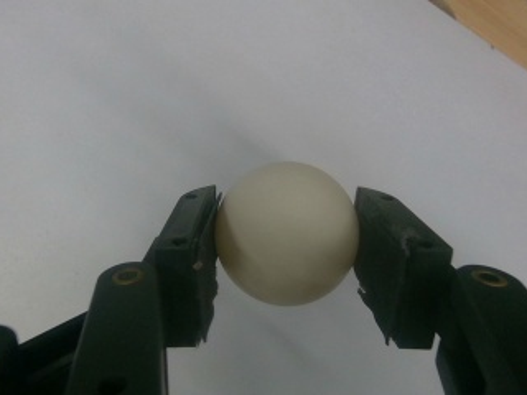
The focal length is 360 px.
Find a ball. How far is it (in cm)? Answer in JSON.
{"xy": [287, 226], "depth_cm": 8.5}
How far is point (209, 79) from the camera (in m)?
0.217
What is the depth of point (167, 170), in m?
0.198
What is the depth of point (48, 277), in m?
0.173
